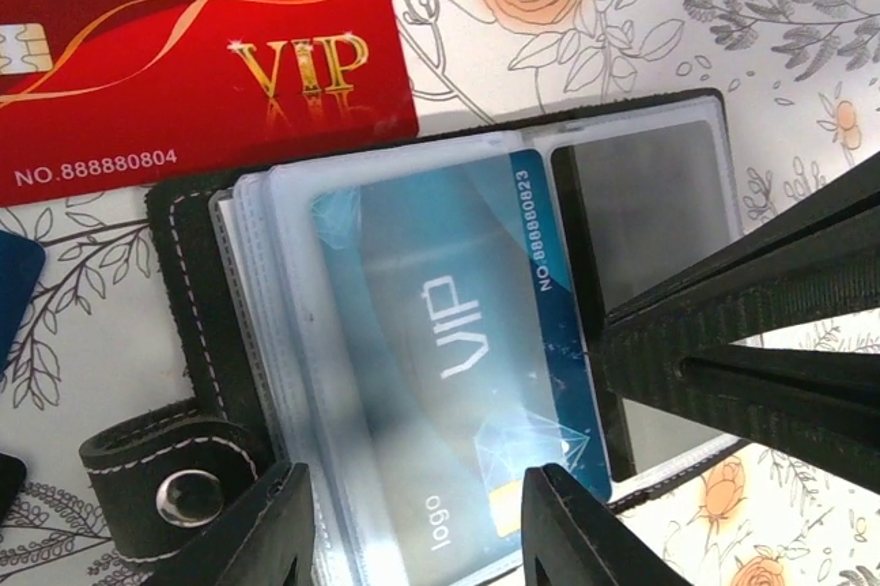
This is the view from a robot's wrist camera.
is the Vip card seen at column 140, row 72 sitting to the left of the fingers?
yep
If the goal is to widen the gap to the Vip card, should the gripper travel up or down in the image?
down
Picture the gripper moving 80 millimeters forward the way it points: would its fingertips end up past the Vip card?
yep
